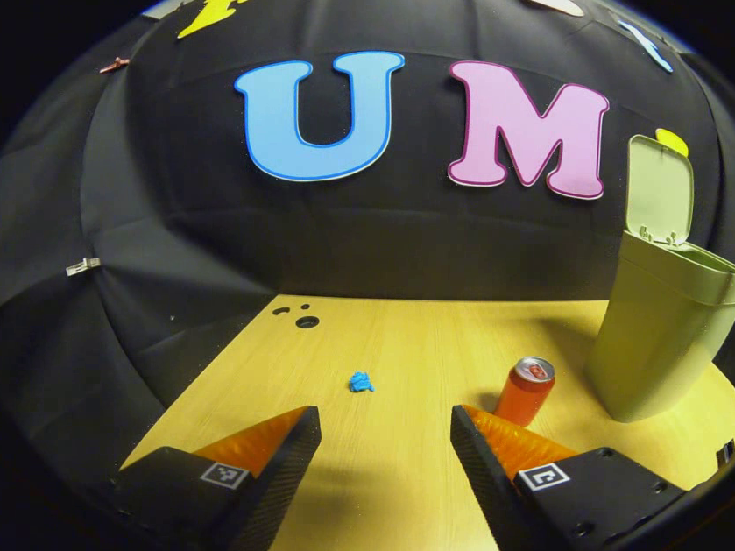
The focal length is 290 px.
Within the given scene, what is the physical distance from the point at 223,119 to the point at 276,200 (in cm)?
25.1

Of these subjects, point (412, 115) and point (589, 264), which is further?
point (589, 264)

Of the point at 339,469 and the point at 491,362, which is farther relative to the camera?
the point at 491,362

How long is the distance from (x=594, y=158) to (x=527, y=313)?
0.445 m

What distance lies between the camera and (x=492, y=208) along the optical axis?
51.0 cm

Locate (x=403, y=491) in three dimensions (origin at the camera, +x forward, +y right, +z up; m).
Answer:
(0.225, 0.037, -0.276)

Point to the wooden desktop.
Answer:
(398, 506)

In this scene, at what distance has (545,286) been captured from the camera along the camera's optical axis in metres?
0.590

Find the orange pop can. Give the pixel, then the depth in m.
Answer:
[526,390], 0.267 m

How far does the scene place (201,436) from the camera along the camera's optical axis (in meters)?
0.289

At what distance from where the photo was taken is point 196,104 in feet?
1.426

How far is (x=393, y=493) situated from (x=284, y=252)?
58.0 centimetres

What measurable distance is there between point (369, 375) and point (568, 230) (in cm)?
53.7

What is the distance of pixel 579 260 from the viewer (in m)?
0.528

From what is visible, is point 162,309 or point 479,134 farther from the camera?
point 162,309

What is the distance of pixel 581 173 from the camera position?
41.8 cm

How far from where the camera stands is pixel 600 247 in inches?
19.47

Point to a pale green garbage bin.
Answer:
[665,331]

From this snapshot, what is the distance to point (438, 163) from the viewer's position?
483 mm

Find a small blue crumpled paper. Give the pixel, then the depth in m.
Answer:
(361, 383), 0.399 m

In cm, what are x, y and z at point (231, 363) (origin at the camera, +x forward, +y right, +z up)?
(46.9, -26.2, -18.8)
